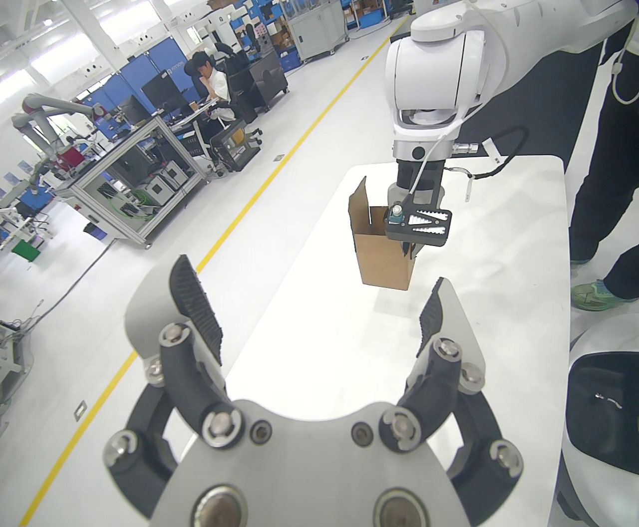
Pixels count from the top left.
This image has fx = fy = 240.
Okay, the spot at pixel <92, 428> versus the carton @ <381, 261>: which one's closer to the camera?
carton @ <381, 261>
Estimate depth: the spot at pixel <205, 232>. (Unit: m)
2.38
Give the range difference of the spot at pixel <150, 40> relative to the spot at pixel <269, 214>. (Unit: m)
3.40
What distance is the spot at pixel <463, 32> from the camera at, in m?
0.23
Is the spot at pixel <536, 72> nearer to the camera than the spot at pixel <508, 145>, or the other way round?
spot at pixel <536, 72>
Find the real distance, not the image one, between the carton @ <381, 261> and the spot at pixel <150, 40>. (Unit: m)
8.76
